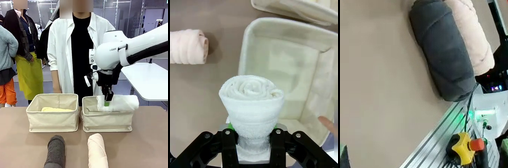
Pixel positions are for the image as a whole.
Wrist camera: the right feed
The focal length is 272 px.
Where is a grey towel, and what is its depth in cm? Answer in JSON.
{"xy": [442, 46], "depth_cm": 49.1}
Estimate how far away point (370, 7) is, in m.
0.41
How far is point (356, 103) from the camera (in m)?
0.34
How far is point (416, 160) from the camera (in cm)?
66.6
